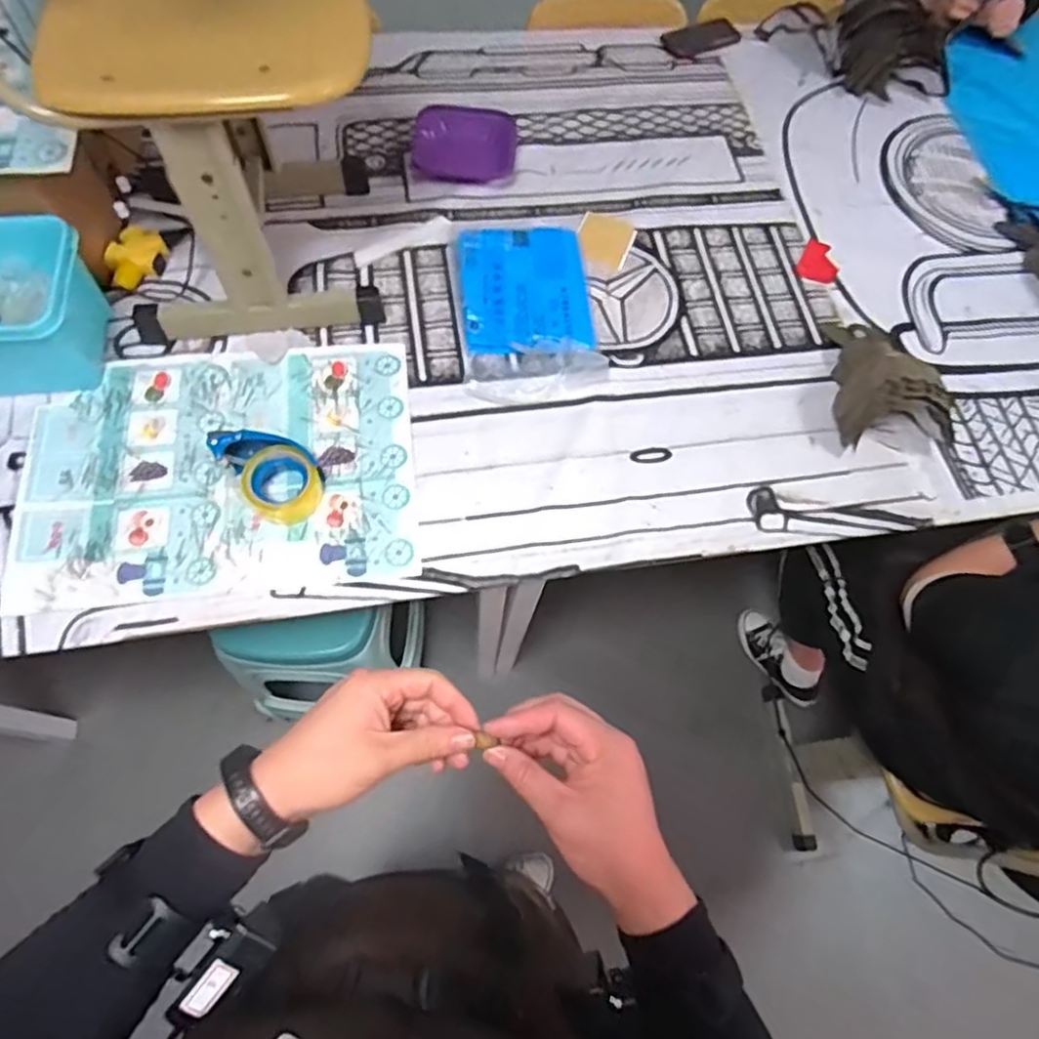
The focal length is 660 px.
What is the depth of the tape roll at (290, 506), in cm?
95.1
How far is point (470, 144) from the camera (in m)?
1.25
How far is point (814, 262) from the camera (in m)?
1.23
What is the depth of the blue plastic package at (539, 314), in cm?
113.6
